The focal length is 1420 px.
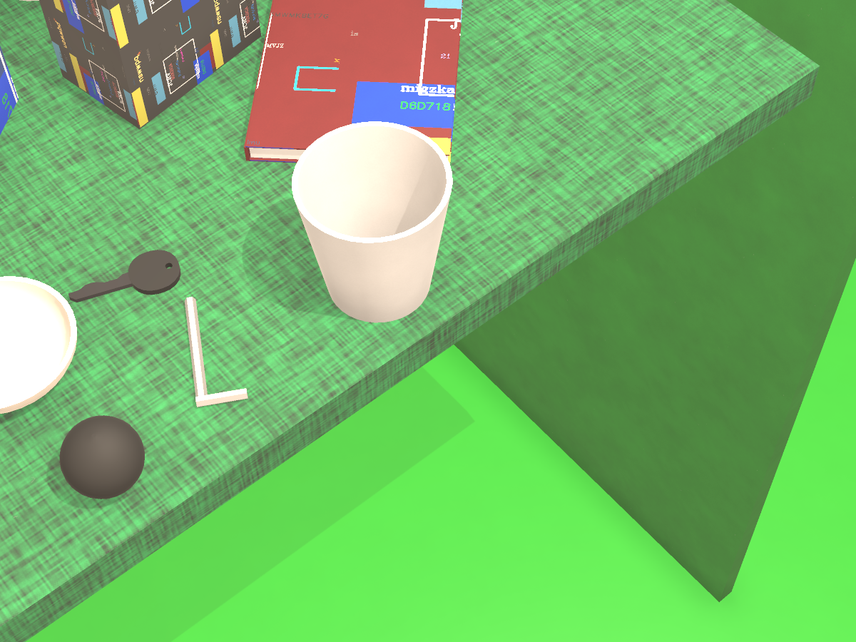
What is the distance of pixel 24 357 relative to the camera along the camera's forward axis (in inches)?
28.81

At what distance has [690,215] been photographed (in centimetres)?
123.0

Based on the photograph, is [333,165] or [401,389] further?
[401,389]

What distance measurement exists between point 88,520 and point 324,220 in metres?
0.193

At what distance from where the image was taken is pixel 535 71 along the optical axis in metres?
0.854

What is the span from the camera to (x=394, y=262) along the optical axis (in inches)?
27.27

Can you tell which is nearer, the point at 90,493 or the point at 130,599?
the point at 90,493

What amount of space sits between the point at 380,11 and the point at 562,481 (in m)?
0.933

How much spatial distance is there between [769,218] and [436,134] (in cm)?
43.1

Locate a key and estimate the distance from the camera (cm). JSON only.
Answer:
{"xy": [138, 277], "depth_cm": 76.2}

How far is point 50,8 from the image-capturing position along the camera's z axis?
2.636 ft

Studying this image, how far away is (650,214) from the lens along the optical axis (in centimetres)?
128.0

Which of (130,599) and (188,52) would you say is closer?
(188,52)

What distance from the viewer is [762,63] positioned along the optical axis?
2.804ft

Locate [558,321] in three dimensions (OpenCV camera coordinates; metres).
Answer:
(0.142, 0.000, 1.544)

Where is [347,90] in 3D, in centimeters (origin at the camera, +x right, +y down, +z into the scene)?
(-4.7, -13.5, 82.9)

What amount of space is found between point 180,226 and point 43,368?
0.374 feet

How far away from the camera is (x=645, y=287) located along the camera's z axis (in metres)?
1.356

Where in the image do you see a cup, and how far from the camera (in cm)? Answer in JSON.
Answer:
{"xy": [374, 202], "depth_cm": 75.4}
